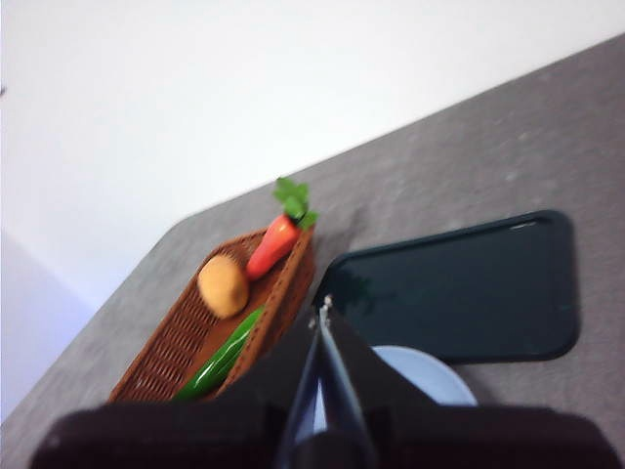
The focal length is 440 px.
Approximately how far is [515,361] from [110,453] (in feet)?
1.066

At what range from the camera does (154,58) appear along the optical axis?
2.682ft

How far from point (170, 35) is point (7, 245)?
71.4cm

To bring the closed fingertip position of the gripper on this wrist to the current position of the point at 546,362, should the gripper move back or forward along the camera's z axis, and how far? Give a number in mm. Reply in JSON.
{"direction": "forward", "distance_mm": 187}

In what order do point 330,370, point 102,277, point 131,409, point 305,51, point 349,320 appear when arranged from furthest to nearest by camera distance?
point 102,277, point 305,51, point 349,320, point 330,370, point 131,409

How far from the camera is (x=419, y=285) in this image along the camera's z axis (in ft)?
1.428

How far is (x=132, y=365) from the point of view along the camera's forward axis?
19.96 inches

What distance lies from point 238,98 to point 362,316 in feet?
1.774

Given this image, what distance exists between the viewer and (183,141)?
0.919m

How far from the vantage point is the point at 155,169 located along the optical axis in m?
0.982

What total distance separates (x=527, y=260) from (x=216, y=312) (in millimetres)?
358

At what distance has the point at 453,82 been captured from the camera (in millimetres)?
703

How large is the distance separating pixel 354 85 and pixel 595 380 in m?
0.591

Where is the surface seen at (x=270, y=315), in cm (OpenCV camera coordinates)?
(-5.0, 8.1, 43.6)

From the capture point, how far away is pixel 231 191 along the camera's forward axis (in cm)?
97.2

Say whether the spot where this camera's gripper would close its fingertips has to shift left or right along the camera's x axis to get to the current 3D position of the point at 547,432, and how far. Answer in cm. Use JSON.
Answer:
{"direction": "right", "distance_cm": 2.7}

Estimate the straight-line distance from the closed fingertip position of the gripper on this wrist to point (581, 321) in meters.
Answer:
0.273

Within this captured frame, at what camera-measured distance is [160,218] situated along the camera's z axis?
1073mm

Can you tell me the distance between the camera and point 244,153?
2.957 feet

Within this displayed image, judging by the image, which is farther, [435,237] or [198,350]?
[198,350]

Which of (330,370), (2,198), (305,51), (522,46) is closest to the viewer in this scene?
(330,370)

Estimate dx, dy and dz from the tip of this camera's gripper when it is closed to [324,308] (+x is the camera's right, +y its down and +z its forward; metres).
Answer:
(0.000, -0.007, 0.007)

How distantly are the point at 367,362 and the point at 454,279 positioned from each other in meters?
0.342

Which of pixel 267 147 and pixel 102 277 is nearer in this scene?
pixel 267 147

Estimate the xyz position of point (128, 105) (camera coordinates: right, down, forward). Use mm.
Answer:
(-388, -259, 895)

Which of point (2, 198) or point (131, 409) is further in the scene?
point (2, 198)

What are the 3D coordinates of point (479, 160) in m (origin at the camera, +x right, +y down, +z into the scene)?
(0.199, -0.091, 0.552)
